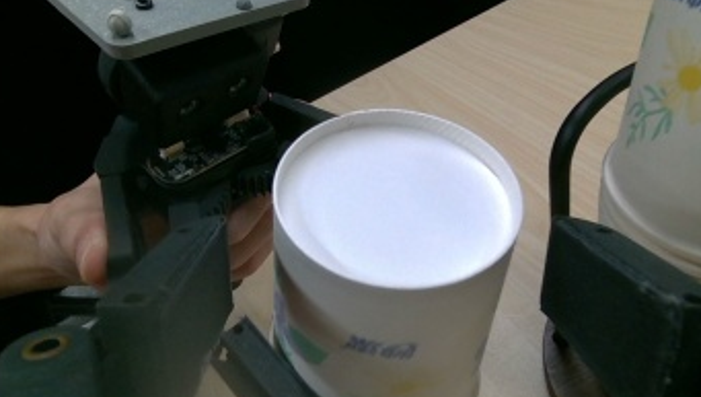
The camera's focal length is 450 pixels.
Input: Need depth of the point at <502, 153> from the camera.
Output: 0.329 meters
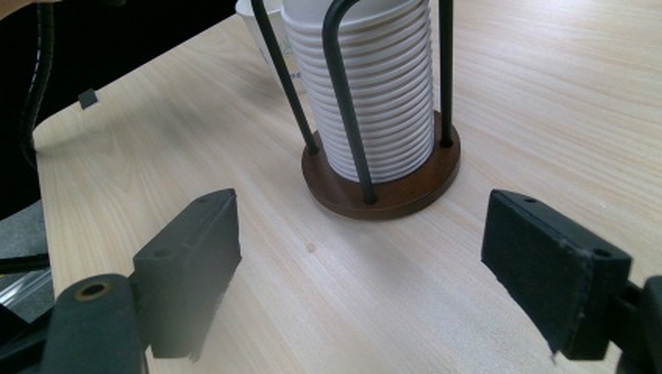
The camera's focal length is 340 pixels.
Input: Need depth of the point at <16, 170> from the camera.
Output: 1.037 meters
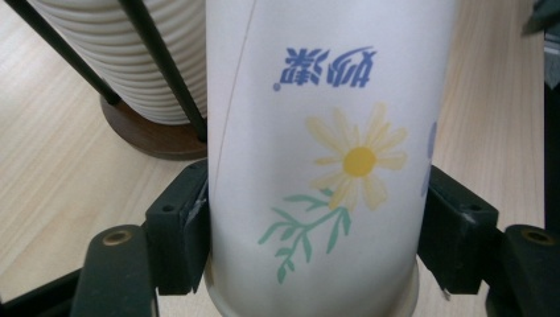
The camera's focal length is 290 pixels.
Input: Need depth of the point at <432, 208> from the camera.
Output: 0.069 meters
